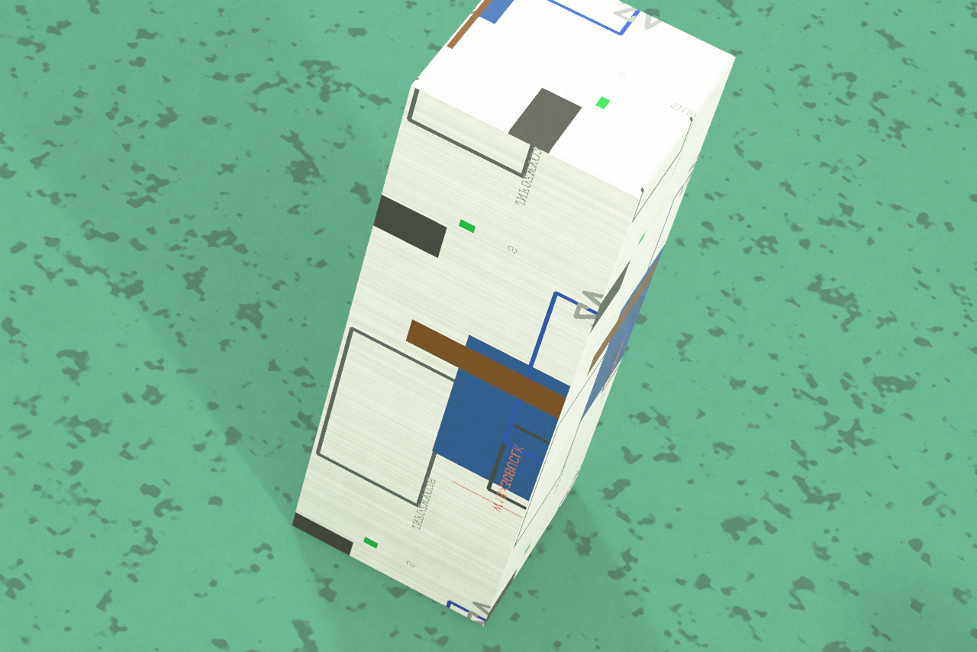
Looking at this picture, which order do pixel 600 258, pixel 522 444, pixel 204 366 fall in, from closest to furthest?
pixel 600 258
pixel 522 444
pixel 204 366

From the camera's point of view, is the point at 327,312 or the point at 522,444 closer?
the point at 522,444

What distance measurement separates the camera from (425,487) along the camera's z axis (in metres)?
0.846

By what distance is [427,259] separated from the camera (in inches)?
31.05

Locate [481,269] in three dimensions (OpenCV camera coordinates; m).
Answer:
(-0.002, -0.016, 0.782)

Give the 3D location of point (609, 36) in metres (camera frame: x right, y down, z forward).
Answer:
(0.033, -0.080, 0.783)

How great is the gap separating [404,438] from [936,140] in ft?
1.089

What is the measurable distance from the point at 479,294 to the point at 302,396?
15.0 cm

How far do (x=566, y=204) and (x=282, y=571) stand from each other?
0.592 feet

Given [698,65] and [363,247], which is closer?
[698,65]

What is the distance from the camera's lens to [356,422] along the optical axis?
84.2cm

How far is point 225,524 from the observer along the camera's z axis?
880 mm

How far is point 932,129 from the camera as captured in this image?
3.570ft

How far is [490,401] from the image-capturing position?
81.2 centimetres

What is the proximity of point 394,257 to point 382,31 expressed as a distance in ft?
0.911

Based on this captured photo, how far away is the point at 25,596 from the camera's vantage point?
84.4cm

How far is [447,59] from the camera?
762 millimetres

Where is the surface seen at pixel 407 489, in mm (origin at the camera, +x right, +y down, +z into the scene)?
(-24, 49, 850)

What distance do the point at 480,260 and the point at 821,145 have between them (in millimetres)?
318

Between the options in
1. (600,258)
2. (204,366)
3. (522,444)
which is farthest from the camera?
(204,366)

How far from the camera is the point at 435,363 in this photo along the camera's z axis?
2.666 ft

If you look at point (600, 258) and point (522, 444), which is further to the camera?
point (522, 444)

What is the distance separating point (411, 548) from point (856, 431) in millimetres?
183
